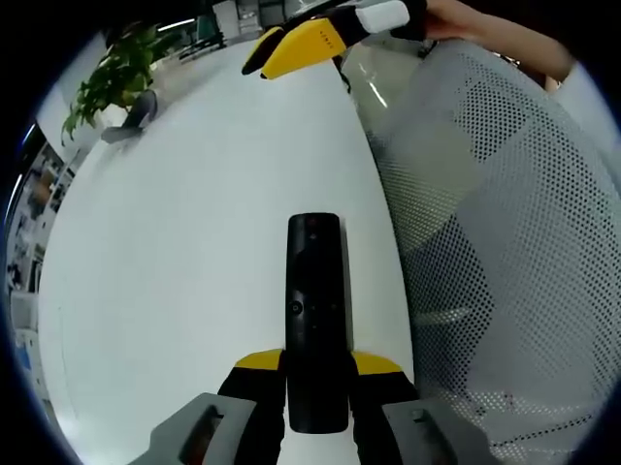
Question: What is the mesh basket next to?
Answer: The mesh basket is next to the table.

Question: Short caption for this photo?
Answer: Gripper at a handheld device on a table

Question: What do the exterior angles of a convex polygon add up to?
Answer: Taken one per vertex, they add up to 360 degrees.

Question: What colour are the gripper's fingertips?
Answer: Yellow and black

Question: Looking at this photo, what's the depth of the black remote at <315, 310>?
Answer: 4.3 inches from the camera.

